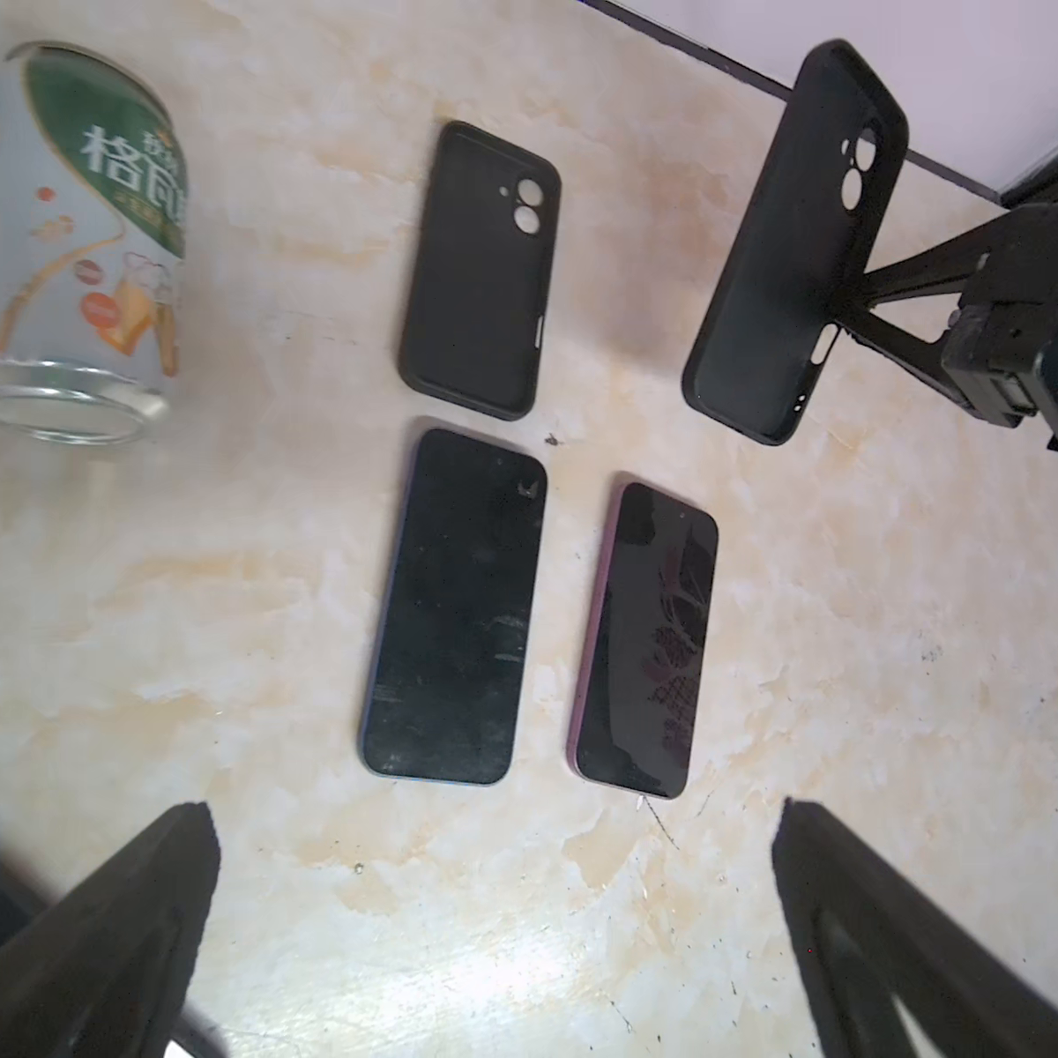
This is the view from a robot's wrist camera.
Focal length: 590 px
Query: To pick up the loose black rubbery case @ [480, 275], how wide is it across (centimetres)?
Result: 7.7cm
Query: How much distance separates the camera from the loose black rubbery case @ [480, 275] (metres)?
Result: 0.315m
